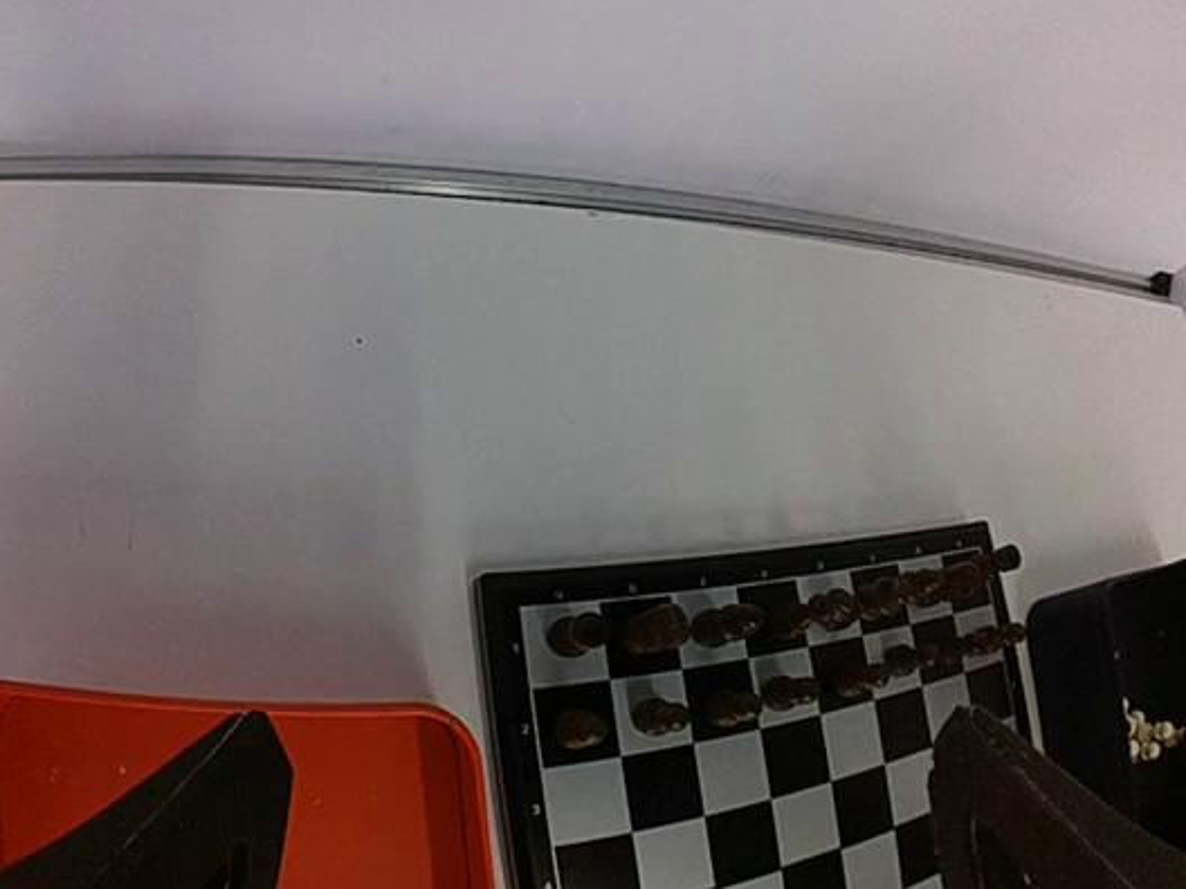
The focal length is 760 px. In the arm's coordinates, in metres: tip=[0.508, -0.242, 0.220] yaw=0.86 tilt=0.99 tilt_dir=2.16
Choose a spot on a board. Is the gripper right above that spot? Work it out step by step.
Board: pixel (791, 820)
Where the gripper would land: (406, 752)
Error right in the picture ≈ 0.159 m
Error up in the picture ≈ -0.031 m
Picture right, in the arm's axes = (cos(yaw), sin(yaw)) = (cos(0.86), sin(0.86)) = (0.652, 0.758)
Picture up, in the arm's axes = (-sin(yaw), cos(yaw)) = (-0.758, 0.652)
Move = error right × picture right + error up × picture up = 0.159 × (0.652, 0.758) + (-0.031) × (-0.758, 0.652) = (0.127, 0.100) m
Target = tip + move = (0.508, -0.242) + (0.127, 0.100) = (0.635, -0.142) m
Length of the move = √(0.127² + 0.100²) = 0.162 m
Lined up (within 0.02 m)? 0.162 ≥ 0.02, so no
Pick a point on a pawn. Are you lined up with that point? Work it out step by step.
Pawn: pixel (787, 692)
Where the gripper would land: (406, 752)
Error right in the picture ≈ 0.146 m
Error up in the picture ≈ 0.025 m
Picture right, in the arm's axes = (cos(yaw), sin(yaw)) = (cos(0.86), sin(0.86)) = (0.652, 0.758)
Picture up, in the arm's axes = (-sin(yaw), cos(yaw)) = (-0.758, 0.652)
Move = error right × picture right + error up × picture up = 0.146 × (0.652, 0.758) + 0.025 × (-0.758, 0.652) = (0.076, 0.127) m
Target = tip + move = (0.508, -0.242) + (0.076, 0.127) = (0.584, -0.115) m
Length of the move = √(0.076² + 0.127²) = 0.148 m
Lined up (within 0.02 m)? 0.148 ≥ 0.02, so no
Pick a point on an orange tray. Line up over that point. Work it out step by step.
Orange tray: pixel (387, 847)
Where the gripper would land: (406, 752)
Error right in the picture ≈ -0.006 m
Error up in the picture ≈ -0.039 m
Picture right, in the arm's axes = (cos(yaw), sin(yaw)) = (cos(0.86), sin(0.86)) = (0.652, 0.758)
Picture up, in the arm's axes = (-sin(yaw), cos(yaw)) = (-0.758, 0.652)
Move = error right × picture right + error up × picture up = -0.006 × (0.652, 0.758) + (-0.039) × (-0.758, 0.652) = (0.026, -0.030) m
Target = tip + move = (0.508, -0.242) + (0.026, -0.030) = (0.534, -0.272) m
Length of the move = √(0.026² + (-0.030)²) = 0.040 m
Lined up before moving (within 0.02 m)? 0.040 ≥ 0.02, so no
